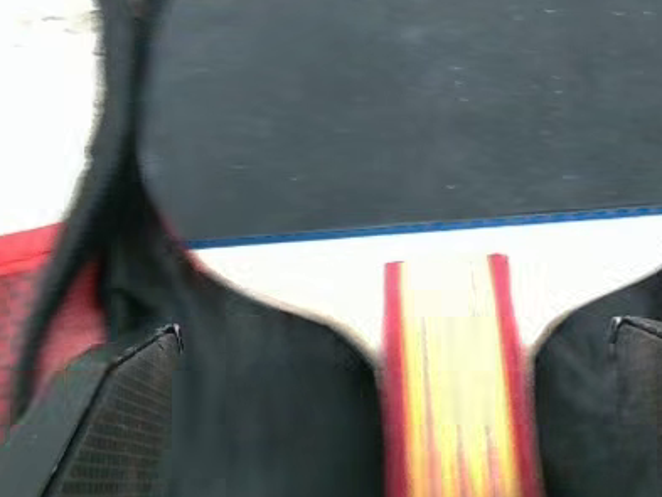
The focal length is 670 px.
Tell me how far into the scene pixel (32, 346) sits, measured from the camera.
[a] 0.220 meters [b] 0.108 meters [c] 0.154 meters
[c] 0.154 meters
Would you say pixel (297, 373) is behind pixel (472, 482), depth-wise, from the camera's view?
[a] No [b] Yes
[b] Yes
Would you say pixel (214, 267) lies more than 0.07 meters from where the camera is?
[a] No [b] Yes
[b] Yes
